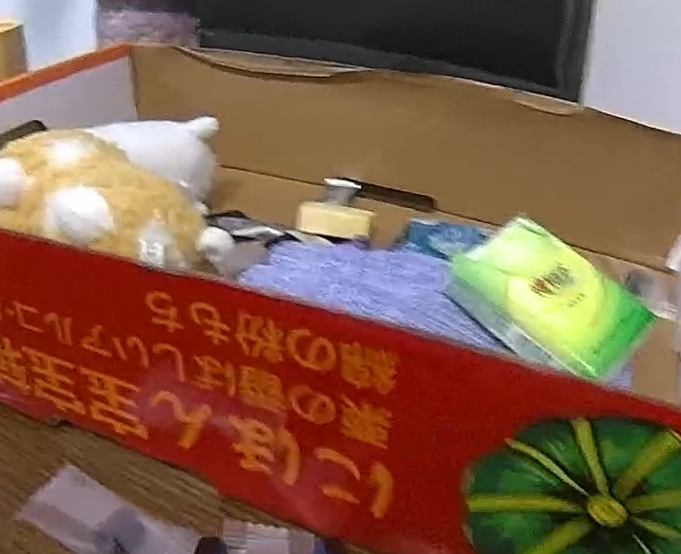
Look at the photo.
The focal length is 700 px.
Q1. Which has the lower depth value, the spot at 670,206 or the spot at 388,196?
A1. the spot at 670,206

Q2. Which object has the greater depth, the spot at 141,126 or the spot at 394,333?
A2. the spot at 141,126

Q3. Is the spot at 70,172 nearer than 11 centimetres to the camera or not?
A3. no

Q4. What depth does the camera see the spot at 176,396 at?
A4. about 16.8 centimetres

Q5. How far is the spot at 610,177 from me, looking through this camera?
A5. about 30.6 centimetres

